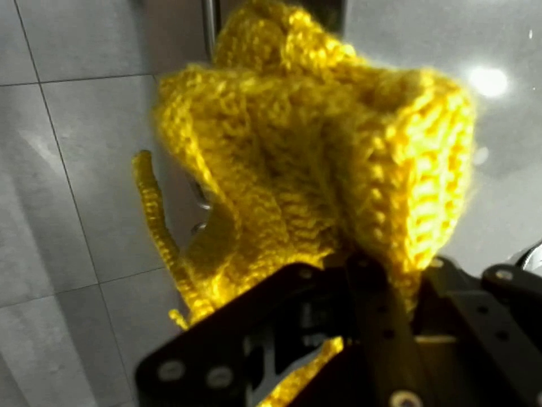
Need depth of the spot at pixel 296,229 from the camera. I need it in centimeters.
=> 13.9 centimeters.
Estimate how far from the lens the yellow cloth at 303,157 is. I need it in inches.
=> 4.9 inches.
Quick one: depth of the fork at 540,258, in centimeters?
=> 27.0 centimeters.
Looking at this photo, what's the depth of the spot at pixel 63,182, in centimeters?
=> 107.2 centimeters.
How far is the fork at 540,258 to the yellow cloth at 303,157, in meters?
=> 0.232 meters.
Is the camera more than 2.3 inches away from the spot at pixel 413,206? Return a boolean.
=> True
